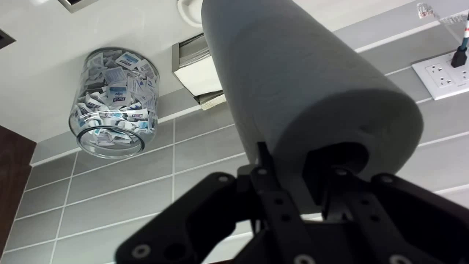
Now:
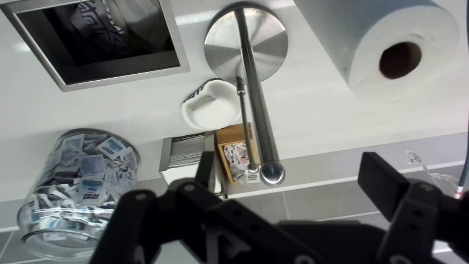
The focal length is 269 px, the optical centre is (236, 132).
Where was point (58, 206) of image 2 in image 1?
[96, 111]
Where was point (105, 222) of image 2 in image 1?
[139, 122]
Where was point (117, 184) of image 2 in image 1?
[139, 89]
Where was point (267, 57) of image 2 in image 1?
out of view
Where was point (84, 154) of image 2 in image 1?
[106, 68]
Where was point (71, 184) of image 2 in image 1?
[101, 91]
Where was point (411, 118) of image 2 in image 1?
out of view
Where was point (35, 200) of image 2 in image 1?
[78, 110]
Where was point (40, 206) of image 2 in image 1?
[82, 113]
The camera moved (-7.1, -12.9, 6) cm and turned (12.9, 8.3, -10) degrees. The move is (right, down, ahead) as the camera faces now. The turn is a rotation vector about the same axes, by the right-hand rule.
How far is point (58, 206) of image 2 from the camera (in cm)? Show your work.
Same point in image 1: (96, 111)
Lens distortion: small
With the camera's turn undone = (96, 111) rotated by (-12.9, -8.3, 10) degrees = (44, 143)
Disparity in y = 143 - 206 = -63 px
Pixels from centre = 143 - 132 = 11 px
Depth = (focal length * move down - pixels from centre * move ahead) / disparity = (269 * (-12.9) - 11 * 6) / (-63) = (-3470.1 - 66) / (-63) = -3536.1 / (-63) = 56.1 cm
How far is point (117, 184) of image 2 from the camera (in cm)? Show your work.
Same point in image 1: (139, 89)
Lens distortion: small
With the camera's turn undone = (139, 89) rotated by (-12.9, -8.3, 10) degrees = (99, 129)
Disparity in y = 129 - 184 = -55 px
Pixels from centre = 129 - 132 = -3 px
Depth = (focal length * move down - pixels from centre * move ahead) / disparity = (269 * (-12.9) - (-3) * 6) / (-55) = (-3470.1 - (-18)) / (-55) = -3452.1 / (-55) = 62.8 cm
